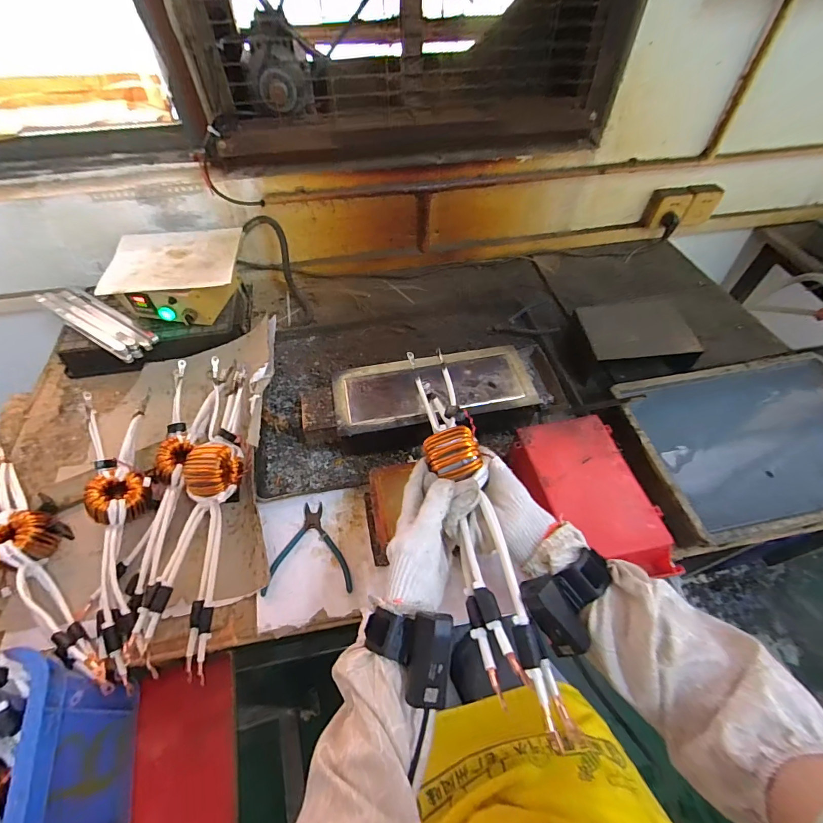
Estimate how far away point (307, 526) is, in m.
0.610
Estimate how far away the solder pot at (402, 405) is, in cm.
73.3
